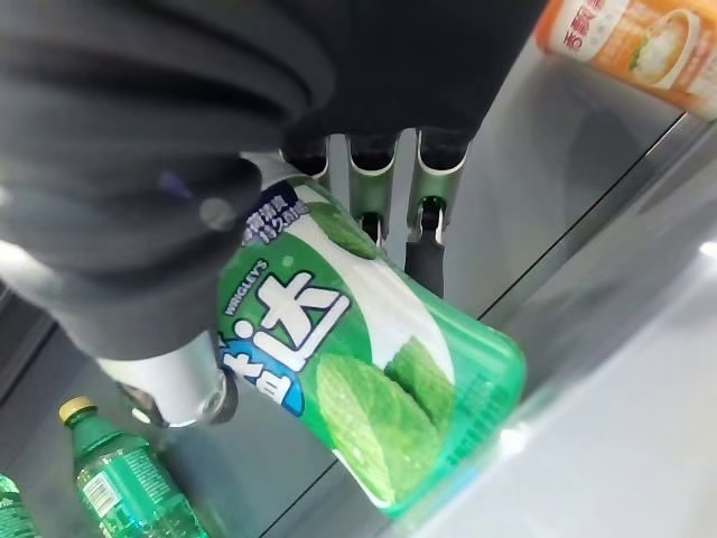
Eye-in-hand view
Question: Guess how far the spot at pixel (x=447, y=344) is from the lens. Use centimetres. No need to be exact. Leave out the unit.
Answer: 7

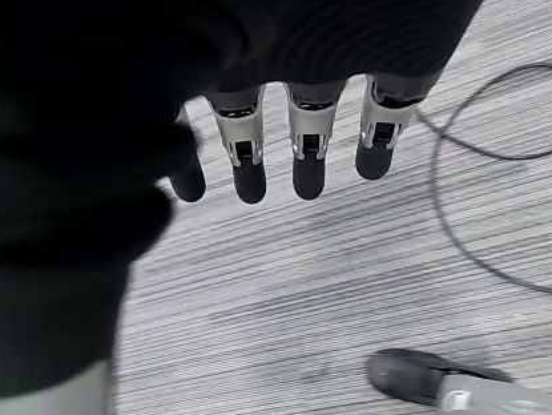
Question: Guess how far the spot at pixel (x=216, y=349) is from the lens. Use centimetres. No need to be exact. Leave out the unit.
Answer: 70

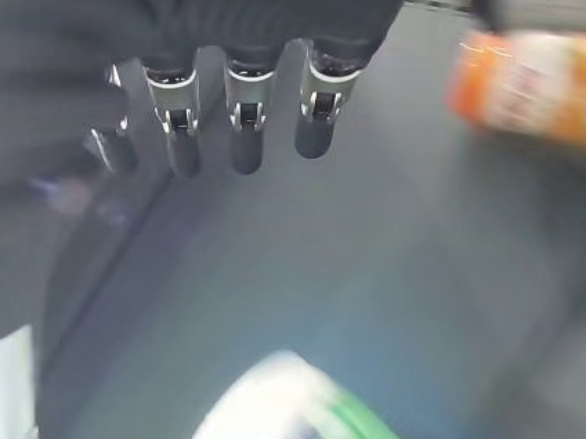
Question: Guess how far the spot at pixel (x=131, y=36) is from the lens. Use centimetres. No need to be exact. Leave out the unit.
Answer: 5

